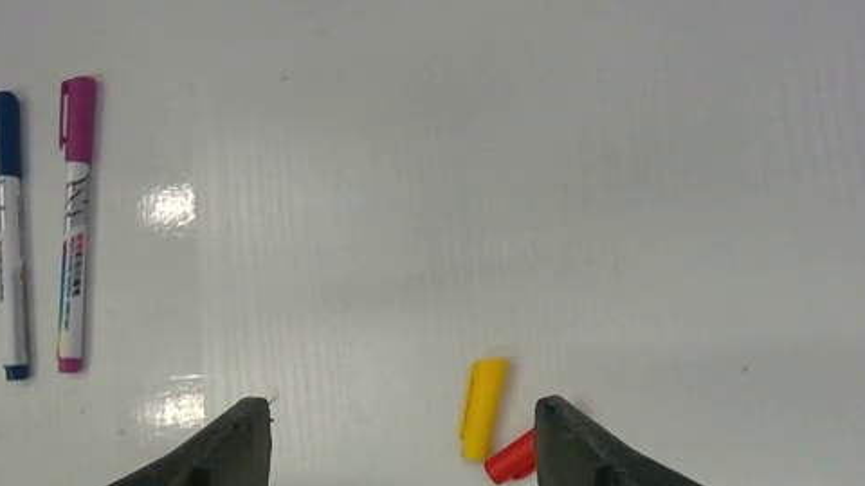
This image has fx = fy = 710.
Prompt: Starting above the magenta cap at 80,92, does the gripper need to move right in the image to reach the yellow cap at 489,373?
Response: Yes

Prompt: After trading the spots of the yellow cap at 489,373 and the magenta cap at 80,92, which way would the magenta cap at 80,92 have moved in the picture, right or left?
Response: Right

Prompt: Sweeping left in the camera image, does the gripper travel toward or away from the red cap at 512,463?
Response: Away from

Prompt: Which way should the gripper move sideways to back away from the red cap at 512,463, left or right, from the camera's view?
Response: Left

